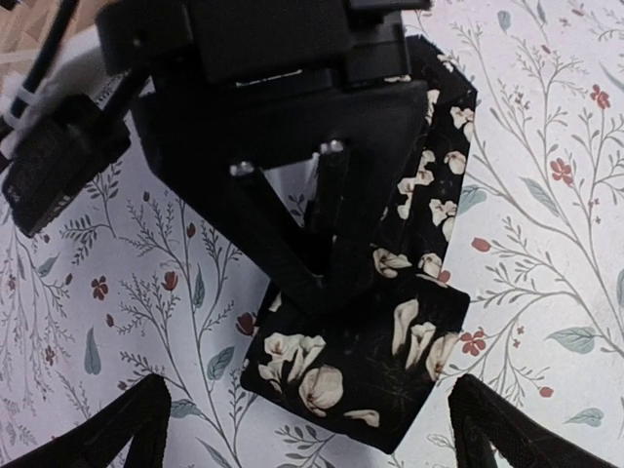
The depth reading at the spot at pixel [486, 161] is 154 mm.
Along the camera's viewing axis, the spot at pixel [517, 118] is 155 mm out.
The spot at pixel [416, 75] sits 165 mm from the camera.
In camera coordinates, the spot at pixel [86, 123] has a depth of 85 mm.
